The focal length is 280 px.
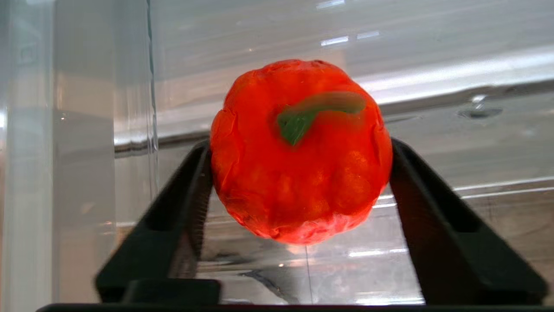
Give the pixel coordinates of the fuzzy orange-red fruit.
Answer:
(299, 151)

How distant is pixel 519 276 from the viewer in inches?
2.48
